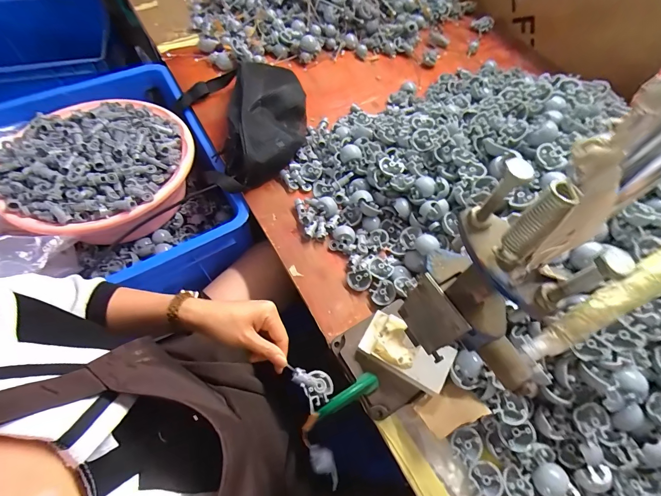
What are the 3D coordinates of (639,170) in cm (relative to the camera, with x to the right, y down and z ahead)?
(19.1, -4.8, 20.3)

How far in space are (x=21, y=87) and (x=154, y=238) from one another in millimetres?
1289

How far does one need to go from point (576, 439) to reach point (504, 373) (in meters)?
0.229

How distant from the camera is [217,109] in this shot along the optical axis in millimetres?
721

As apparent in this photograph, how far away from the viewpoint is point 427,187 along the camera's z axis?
51.1 cm

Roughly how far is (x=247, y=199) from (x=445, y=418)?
0.449 m

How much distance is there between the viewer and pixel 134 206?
0.560m

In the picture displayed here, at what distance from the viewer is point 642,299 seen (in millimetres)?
243

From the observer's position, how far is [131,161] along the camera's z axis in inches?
23.99

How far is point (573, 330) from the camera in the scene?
25.6 cm

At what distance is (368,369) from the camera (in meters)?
0.418

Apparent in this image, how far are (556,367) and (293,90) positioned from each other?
1.980 feet

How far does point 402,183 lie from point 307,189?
0.566ft

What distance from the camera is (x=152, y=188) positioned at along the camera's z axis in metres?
0.585

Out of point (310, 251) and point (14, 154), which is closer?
point (310, 251)

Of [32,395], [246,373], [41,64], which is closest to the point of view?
[32,395]

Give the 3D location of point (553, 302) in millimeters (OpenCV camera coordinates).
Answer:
(121, 30, 177)

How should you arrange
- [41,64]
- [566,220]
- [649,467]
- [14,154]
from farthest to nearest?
[41,64] → [14,154] → [649,467] → [566,220]

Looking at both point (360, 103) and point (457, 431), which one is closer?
point (457, 431)

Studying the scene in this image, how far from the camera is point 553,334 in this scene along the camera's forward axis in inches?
10.28

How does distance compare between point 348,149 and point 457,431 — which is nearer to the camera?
point 457,431

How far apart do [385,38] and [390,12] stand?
0.082 metres

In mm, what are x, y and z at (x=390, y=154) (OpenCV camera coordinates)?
(101, -158, 550)
